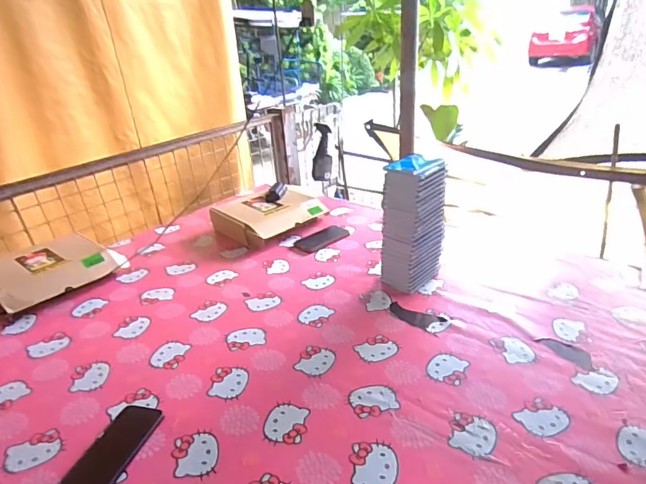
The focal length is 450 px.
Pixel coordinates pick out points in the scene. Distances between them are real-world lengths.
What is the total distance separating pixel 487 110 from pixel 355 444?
229.0 centimetres

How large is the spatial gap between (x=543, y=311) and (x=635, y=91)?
1071 millimetres

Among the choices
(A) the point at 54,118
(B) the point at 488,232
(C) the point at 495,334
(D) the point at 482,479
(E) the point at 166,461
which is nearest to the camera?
(D) the point at 482,479

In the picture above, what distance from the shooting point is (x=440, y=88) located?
2.582 m

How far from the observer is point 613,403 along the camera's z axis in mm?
695

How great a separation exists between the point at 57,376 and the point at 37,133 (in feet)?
3.234

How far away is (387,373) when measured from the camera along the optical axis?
807 millimetres

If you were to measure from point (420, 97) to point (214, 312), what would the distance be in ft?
6.687

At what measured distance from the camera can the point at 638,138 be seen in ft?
4.955

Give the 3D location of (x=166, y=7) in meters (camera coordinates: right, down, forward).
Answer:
(-0.581, -0.872, 1.847)

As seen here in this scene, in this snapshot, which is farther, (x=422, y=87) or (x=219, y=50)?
(x=422, y=87)

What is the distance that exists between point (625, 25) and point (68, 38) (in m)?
1.864

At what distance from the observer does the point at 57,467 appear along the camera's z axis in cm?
67.8

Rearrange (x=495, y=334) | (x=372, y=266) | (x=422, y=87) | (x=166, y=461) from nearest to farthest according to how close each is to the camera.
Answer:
(x=166, y=461), (x=495, y=334), (x=372, y=266), (x=422, y=87)

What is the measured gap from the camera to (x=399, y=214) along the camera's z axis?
1001 millimetres

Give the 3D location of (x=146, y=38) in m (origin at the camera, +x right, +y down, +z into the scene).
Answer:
(-0.652, -0.745, 1.818)

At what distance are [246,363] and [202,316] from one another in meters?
0.213

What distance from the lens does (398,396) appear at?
752mm

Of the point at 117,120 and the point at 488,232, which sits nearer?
the point at 117,120

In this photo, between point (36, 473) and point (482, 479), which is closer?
point (482, 479)

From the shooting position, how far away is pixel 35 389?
2.786 feet

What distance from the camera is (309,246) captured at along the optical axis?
4.324 feet

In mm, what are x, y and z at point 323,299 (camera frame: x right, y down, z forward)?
(5, 141, 1049)
